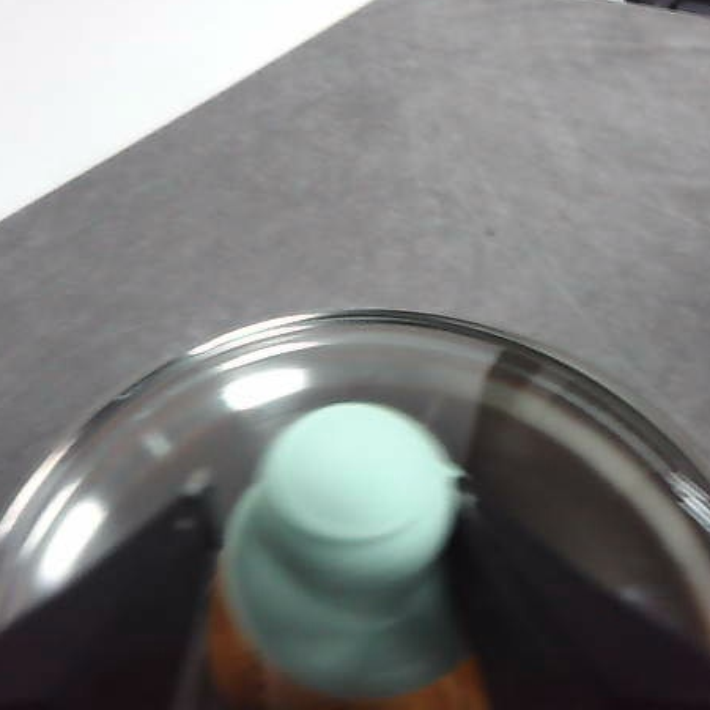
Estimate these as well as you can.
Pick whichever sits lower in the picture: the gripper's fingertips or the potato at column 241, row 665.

The potato at column 241, row 665 is lower in the picture.

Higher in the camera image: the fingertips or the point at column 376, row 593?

The fingertips are higher in the camera image.

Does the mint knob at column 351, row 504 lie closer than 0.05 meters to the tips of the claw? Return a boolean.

True

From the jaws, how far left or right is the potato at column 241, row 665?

Best guess: 1.5 centimeters to the left.

